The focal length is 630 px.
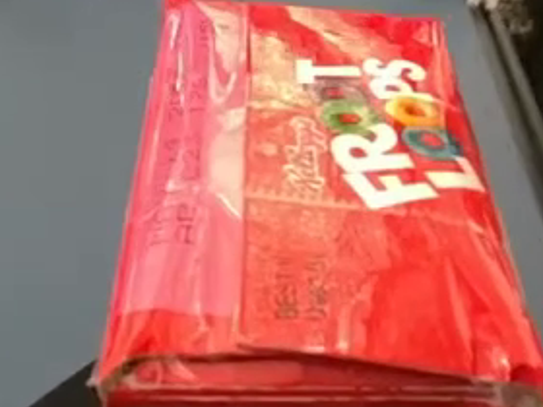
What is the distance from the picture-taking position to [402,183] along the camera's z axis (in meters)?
0.080

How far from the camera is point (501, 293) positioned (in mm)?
70

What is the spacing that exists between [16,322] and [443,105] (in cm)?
15.4

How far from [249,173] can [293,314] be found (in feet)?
0.069

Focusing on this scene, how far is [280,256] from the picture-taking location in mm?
70

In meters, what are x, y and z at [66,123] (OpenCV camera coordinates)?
(-0.088, -0.034, 0.265)

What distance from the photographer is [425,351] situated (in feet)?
0.207

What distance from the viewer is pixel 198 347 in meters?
0.061

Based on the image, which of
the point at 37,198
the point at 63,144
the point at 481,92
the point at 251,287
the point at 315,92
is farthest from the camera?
the point at 481,92

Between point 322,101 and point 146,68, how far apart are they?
231 millimetres

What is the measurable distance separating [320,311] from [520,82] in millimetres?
338

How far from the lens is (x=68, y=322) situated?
196mm

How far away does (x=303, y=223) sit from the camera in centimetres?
7.3

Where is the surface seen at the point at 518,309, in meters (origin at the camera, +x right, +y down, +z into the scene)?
(0.026, 0.011, 0.069)

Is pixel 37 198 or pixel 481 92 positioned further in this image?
pixel 481 92

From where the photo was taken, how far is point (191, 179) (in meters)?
0.077

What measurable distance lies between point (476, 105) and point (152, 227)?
0.983ft

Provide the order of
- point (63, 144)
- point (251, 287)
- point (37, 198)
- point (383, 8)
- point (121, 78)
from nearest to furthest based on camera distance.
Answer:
point (251, 287) < point (37, 198) < point (63, 144) < point (121, 78) < point (383, 8)

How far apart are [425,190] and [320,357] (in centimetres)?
2.8

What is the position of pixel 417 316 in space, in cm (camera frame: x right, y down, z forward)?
(1.5, 1.2, 6.6)

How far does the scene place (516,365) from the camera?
63mm

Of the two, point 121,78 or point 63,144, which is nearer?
point 63,144

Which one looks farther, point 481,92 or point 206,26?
point 481,92
